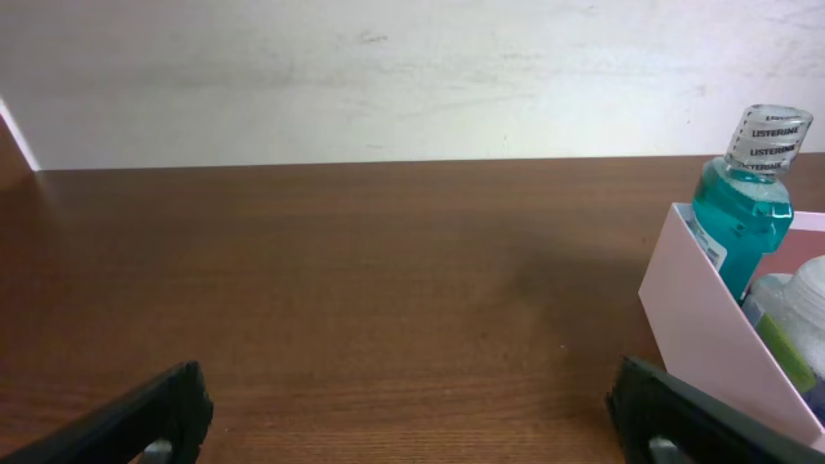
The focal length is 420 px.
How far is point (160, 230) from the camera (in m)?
0.479
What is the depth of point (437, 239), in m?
0.453
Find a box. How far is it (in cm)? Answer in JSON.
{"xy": [717, 356], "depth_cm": 25.7}
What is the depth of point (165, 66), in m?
0.555
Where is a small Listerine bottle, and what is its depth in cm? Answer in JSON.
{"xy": [743, 208], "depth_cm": 25.0}
